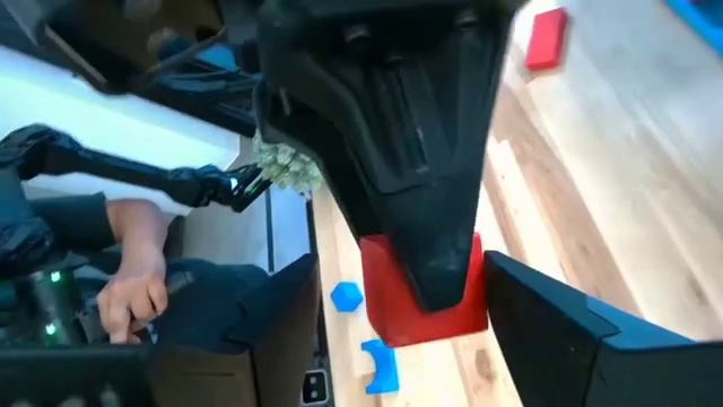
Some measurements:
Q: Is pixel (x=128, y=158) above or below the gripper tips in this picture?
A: Above
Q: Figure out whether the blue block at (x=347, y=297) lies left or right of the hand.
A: Left
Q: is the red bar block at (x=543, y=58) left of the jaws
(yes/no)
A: No
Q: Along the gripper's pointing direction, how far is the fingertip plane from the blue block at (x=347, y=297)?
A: Roughly 33.9 centimetres
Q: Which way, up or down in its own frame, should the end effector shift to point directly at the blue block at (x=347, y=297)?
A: Down
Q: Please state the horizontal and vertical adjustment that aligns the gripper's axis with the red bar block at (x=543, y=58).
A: Right by 17.8 centimetres, up by 6.6 centimetres
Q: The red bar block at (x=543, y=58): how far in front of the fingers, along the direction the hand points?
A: Roughly 32.8 centimetres
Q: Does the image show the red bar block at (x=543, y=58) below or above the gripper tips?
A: Above
